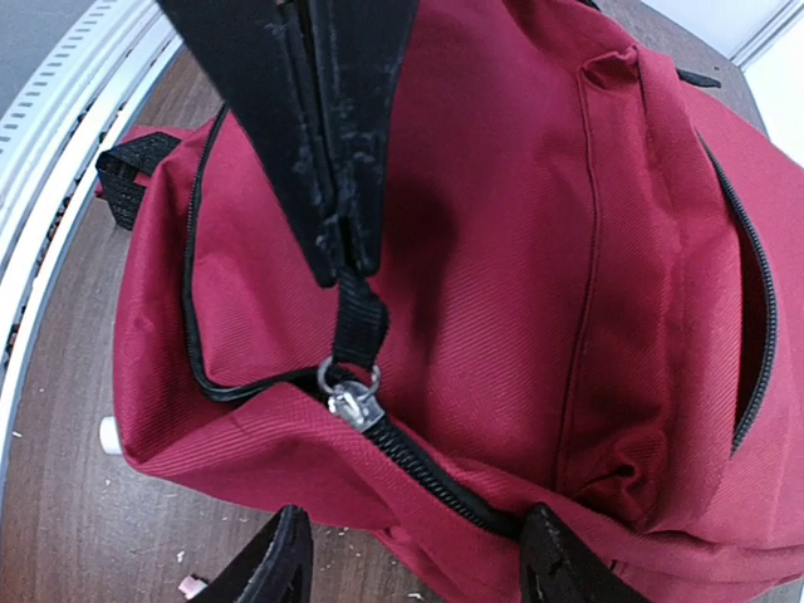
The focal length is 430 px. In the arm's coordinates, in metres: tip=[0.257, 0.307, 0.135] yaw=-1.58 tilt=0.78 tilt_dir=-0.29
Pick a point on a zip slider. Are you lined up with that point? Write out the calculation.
Zip slider: pixel (353, 402)
Spot straight below the gripper: (411, 524)
Offset right in the picture: about -0.016 m
Offset up in the picture: about 0.030 m
Picture right, in the arm's axes = (cos(yaw), sin(yaw)) = (cos(-1.58), sin(-1.58)) = (-0.009, -1.000)
Picture up, in the arm's axes = (-sin(yaw), cos(yaw)) = (1.000, -0.009)
Move = offset right * picture right + offset up * picture up = -0.016 * (-0.009, -1.000) + 0.030 * (1.000, -0.009) = (0.030, 0.016) m
New position = tip + move = (0.257, 0.307) + (0.030, 0.016) = (0.287, 0.323) m
Distance to move = sqrt(0.030^2 + 0.016^2) = 0.034 m
Lined up (within 0.02 m)? 0.034 >= 0.02, so no
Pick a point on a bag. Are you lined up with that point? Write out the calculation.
Bag: pixel (584, 233)
Spot straight below the gripper: (411, 524)
Offset right in the picture: about 0.067 m
Offset up in the picture: about 0.090 m
Picture right, in the arm's axes = (cos(yaw), sin(yaw)) = (cos(-1.58), sin(-1.58)) = (-0.009, -1.000)
Picture up, in the arm's axes = (-sin(yaw), cos(yaw)) = (1.000, -0.009)
Move = offset right * picture right + offset up * picture up = 0.067 * (-0.009, -1.000) + 0.090 * (1.000, -0.009) = (0.089, -0.068) m
New position = tip + move = (0.257, 0.307) + (0.089, -0.068) = (0.346, 0.239) m
Distance to move = sqrt(0.089^2 + (-0.068)^2) = 0.112 m
Lined up (within 0.02 m)? 0.112 >= 0.02, so no
